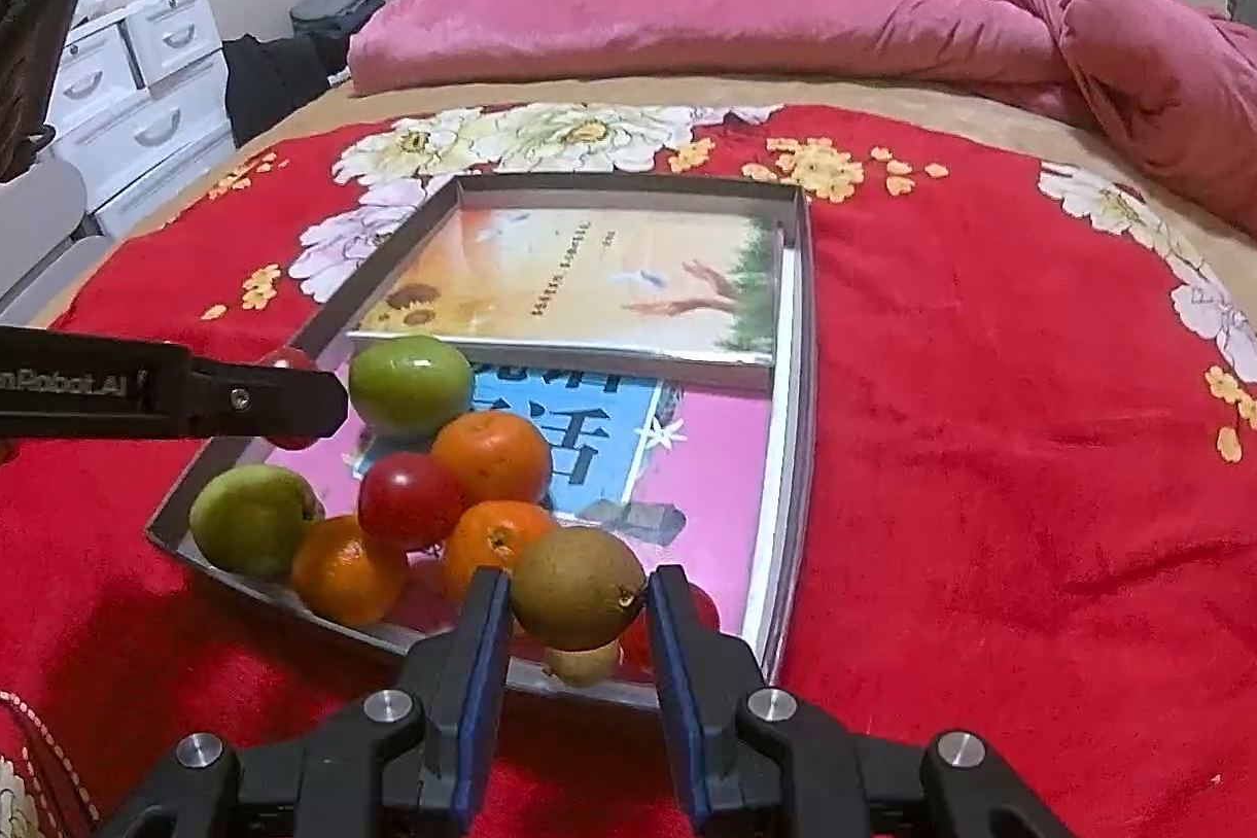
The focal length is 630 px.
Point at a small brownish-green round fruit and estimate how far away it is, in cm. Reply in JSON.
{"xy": [581, 670], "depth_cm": 16.3}
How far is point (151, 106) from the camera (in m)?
1.091
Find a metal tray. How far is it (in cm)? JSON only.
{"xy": [781, 205], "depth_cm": 34.4}
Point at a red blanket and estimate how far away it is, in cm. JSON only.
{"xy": [1090, 539], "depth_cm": 17.6}
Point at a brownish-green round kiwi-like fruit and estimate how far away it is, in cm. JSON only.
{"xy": [575, 586], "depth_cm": 11.1}
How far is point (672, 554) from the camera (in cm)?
20.8
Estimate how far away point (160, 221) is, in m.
0.540
